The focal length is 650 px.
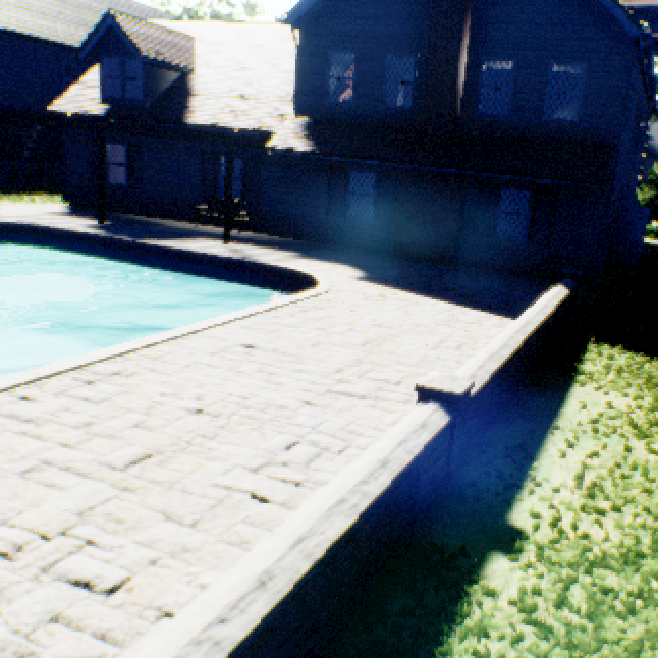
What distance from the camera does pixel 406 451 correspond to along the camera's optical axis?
4.92 m

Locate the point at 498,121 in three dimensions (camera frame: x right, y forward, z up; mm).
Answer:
(5003, 18559, 6101)

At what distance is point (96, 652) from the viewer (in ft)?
13.1

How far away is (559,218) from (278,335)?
437 inches

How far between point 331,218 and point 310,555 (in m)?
18.8

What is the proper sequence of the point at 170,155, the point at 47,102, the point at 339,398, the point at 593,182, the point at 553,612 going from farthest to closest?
the point at 47,102 → the point at 170,155 → the point at 593,182 → the point at 339,398 → the point at 553,612

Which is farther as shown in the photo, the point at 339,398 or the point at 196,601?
the point at 339,398

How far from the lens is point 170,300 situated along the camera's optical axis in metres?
19.1

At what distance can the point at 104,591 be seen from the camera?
178 inches

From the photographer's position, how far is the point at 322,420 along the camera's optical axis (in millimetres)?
7469

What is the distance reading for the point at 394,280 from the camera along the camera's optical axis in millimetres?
16521

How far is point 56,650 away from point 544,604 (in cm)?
315

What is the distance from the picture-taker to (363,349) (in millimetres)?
10326

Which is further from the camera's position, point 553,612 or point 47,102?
point 47,102

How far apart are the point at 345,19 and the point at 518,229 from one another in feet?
27.6

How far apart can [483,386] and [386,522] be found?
8.27ft

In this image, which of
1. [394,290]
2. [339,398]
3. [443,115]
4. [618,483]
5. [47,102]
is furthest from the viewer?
[47,102]

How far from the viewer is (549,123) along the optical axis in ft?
58.7

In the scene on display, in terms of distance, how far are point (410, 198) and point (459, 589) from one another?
53.4ft

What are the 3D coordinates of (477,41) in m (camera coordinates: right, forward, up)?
(4.36, 18.41, 8.34)

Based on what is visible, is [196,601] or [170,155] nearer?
[196,601]

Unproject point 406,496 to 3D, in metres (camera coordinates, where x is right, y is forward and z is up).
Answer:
(0.62, 5.02, -1.29)

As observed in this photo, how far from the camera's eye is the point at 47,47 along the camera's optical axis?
34208 mm
